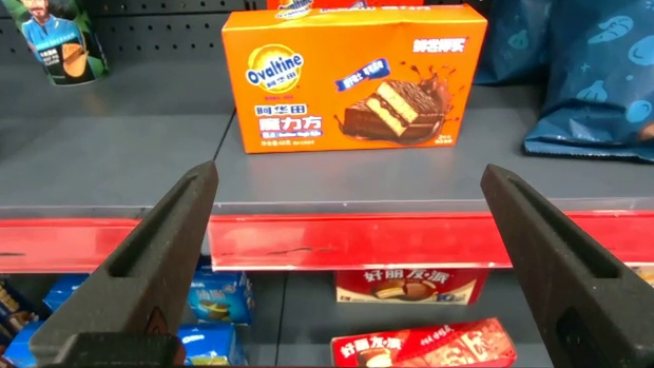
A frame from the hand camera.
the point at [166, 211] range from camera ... 0.094 m.
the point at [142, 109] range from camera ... 0.366 m.
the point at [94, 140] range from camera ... 0.319 m.
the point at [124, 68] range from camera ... 0.463 m.
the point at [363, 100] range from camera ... 0.262 m.
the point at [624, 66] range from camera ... 0.246 m.
